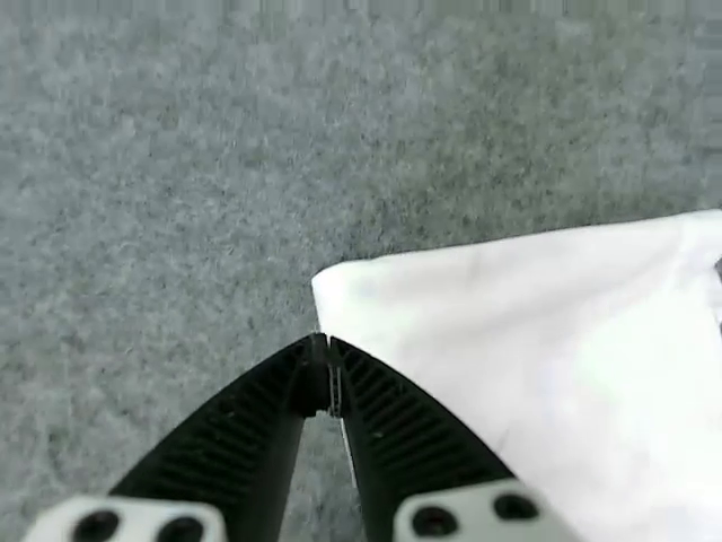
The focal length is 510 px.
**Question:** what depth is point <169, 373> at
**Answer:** 20cm

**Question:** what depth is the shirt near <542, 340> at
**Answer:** 21cm

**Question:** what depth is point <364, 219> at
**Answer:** 21cm

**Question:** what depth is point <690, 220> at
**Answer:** 21cm

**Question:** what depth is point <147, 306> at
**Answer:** 19cm

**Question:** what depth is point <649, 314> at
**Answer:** 21cm

